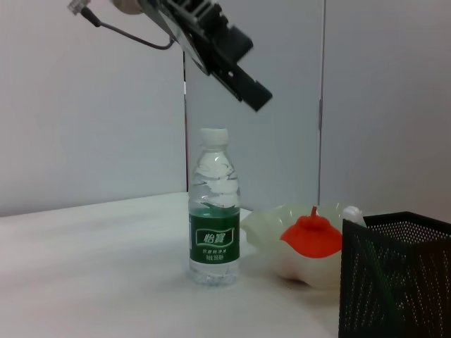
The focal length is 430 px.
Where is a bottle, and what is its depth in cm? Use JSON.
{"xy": [215, 212], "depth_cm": 47.1}
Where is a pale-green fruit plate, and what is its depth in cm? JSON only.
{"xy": [271, 228], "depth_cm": 59.2}
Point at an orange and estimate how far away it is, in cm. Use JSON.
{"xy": [313, 236], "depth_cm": 49.5}
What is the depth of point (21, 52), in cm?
79.4
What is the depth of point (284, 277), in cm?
50.2
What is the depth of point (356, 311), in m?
0.349
